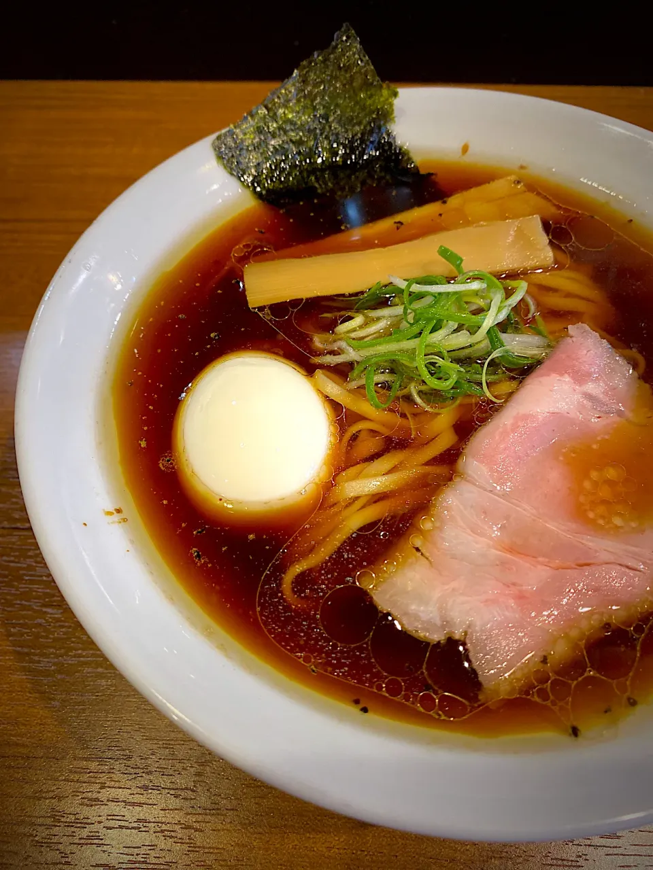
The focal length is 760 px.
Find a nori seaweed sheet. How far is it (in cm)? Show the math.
Pixel: (319, 130)
Edges: (232, 174), (395, 90)
Span in the image = √((395 − 232)² + (174 − 90)²) = 183 px
Physical span ≈ 5.6 cm
Depth = focal length × physical span / span in the image = 760 × 5.6 / 183 = 23.3 cm
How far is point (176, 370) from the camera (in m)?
0.213
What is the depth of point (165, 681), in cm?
15.5
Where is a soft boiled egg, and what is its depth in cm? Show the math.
Pixel: (254, 440)
Edges: (243, 351), (264, 521)
Span in the image = √((264 − 243)² + (521 − 351)²) = 171 px
Physical span ≈ 4.4 cm
Depth = focal length × physical span / span in the image = 760 × 4.4 / 171 = 19.6 cm
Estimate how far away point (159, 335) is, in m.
0.216
